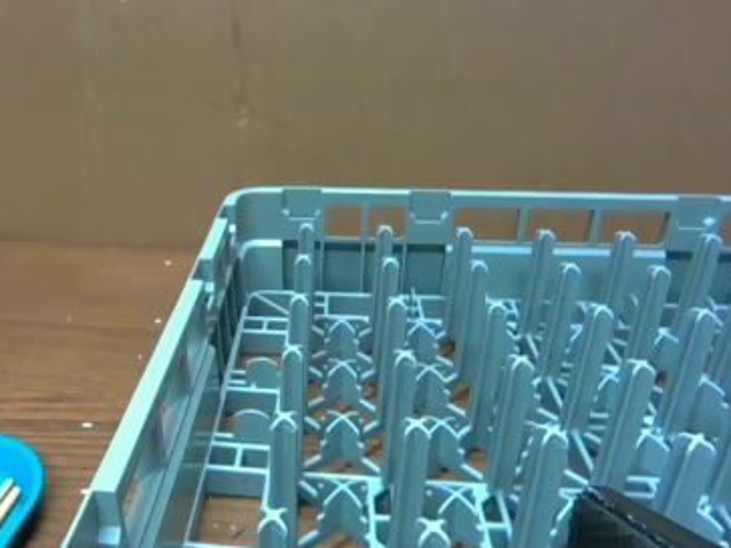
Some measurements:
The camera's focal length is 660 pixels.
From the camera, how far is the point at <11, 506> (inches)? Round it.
12 inches.
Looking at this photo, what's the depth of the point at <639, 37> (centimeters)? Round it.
56 centimeters.
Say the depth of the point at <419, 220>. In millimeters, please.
499 millimeters.
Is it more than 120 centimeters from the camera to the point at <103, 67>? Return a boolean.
False
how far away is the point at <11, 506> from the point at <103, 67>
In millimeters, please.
406 millimeters.
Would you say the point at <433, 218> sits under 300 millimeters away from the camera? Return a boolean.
False
